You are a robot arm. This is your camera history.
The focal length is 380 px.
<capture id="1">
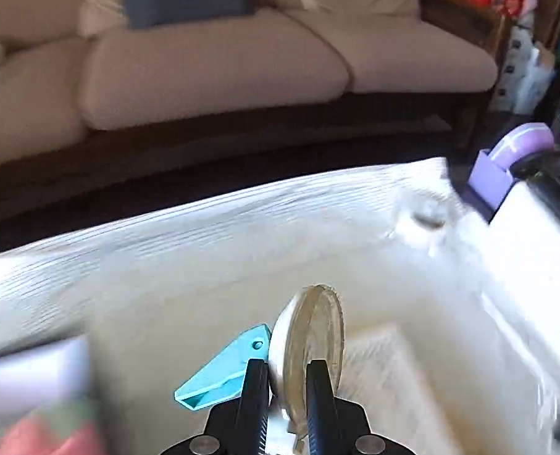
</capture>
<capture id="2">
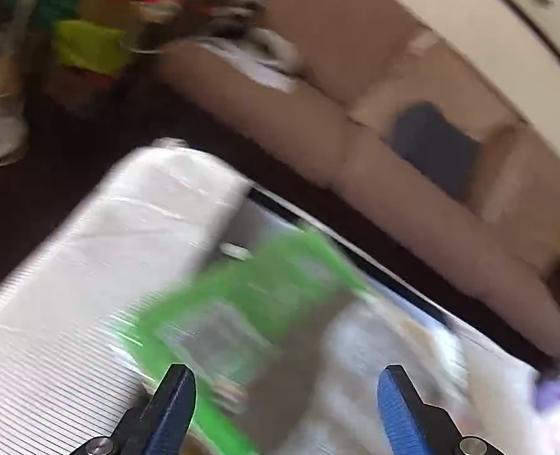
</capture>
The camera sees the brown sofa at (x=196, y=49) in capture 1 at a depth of 79 centimetres.
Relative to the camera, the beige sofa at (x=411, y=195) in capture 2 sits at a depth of 111 centimetres.
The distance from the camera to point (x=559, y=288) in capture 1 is 32 centimetres.
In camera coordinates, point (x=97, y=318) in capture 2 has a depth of 30 centimetres.
